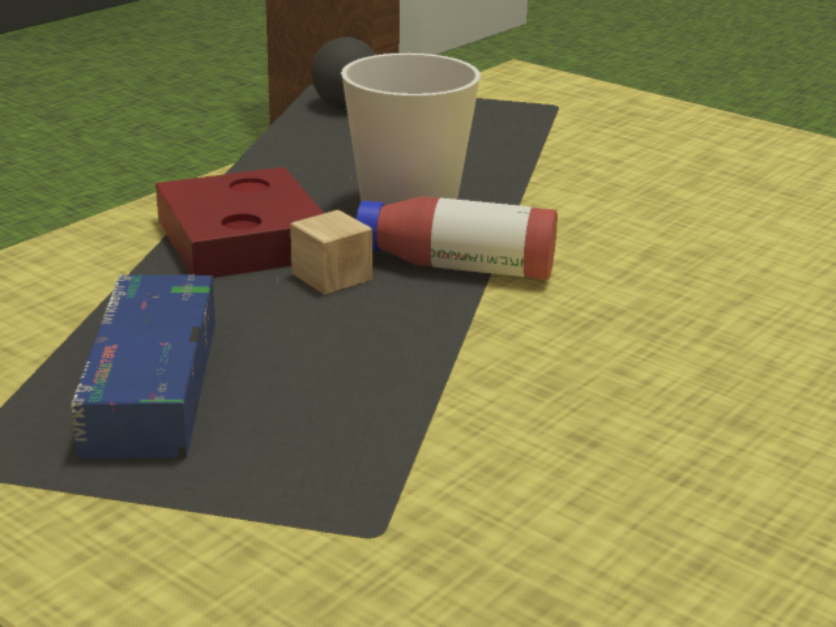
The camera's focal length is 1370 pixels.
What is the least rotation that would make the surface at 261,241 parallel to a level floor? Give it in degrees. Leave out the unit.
90
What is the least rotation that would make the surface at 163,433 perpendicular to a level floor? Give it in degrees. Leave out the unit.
0
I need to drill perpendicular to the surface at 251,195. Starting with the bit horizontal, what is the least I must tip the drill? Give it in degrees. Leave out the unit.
83
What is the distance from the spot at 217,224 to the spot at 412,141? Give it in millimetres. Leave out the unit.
133
